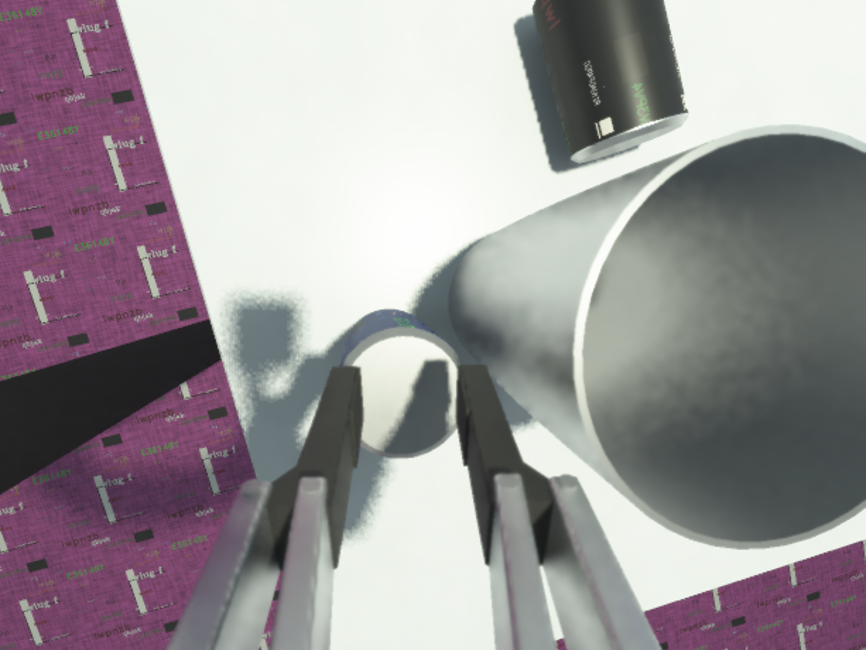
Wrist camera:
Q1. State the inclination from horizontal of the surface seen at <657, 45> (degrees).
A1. 14

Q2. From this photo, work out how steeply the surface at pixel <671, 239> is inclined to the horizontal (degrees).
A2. 88

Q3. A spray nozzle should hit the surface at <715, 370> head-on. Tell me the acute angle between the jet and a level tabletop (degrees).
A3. 1

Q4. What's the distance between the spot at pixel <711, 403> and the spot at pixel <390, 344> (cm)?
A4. 16

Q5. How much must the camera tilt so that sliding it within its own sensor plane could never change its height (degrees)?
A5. 11

